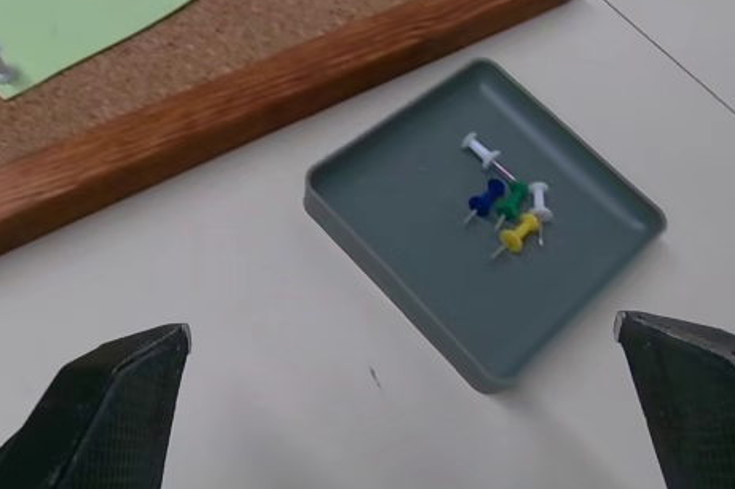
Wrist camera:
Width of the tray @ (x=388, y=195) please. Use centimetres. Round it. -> 9 centimeters
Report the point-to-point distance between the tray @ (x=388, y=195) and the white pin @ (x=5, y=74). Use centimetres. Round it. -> 13 centimeters
